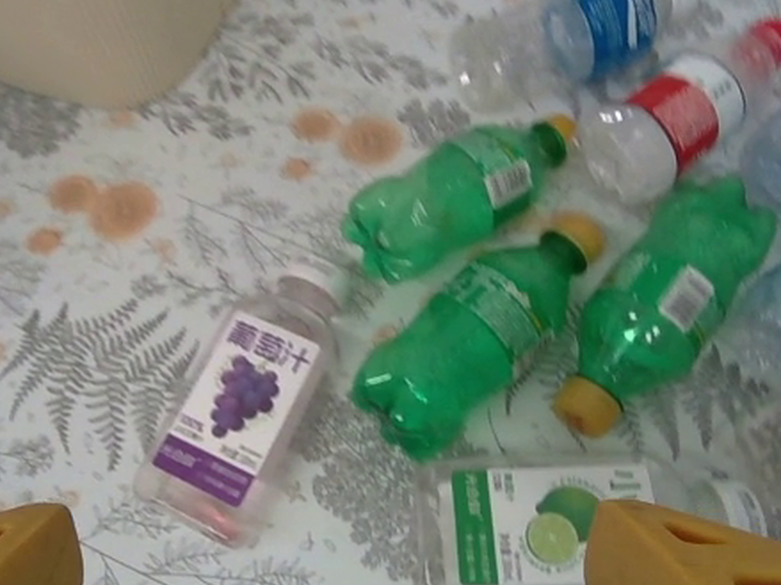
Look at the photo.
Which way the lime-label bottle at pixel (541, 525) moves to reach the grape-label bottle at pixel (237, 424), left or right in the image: left.
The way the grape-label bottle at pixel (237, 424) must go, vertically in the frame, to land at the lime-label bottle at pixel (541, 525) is down.
